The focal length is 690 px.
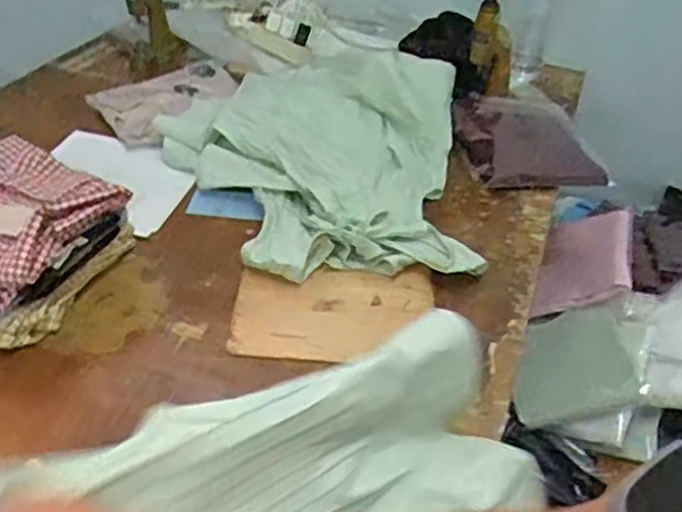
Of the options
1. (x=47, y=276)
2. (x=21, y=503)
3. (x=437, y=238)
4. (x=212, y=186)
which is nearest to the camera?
(x=21, y=503)

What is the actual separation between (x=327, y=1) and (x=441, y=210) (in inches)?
36.22

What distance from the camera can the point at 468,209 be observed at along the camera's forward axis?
46.18 inches

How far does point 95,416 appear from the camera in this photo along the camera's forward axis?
0.86m

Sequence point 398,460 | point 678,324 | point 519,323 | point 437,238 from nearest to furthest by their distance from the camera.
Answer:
point 398,460
point 519,323
point 437,238
point 678,324

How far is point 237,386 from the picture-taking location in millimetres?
898

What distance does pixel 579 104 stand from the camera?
5.392ft

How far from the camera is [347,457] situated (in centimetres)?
60.0

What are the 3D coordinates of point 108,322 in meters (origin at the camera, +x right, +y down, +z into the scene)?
(-0.323, 0.093, 0.939)

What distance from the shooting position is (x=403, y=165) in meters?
1.21

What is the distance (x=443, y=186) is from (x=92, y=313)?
620mm

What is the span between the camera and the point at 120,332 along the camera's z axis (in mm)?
928

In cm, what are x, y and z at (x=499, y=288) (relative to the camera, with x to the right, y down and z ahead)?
(23.6, 4.9, 104.1)

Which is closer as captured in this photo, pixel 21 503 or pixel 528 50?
pixel 21 503

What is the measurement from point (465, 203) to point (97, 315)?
0.63 metres

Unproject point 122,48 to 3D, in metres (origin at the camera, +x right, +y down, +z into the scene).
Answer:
(-0.503, -0.478, 1.557)

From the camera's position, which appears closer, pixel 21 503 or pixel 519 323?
pixel 21 503

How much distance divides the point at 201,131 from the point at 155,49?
18.11 inches

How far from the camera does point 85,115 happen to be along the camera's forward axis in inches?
53.87

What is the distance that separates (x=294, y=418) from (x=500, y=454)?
0.23 m

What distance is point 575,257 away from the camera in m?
1.48

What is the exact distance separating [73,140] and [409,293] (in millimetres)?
757

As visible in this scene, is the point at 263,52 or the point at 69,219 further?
the point at 263,52
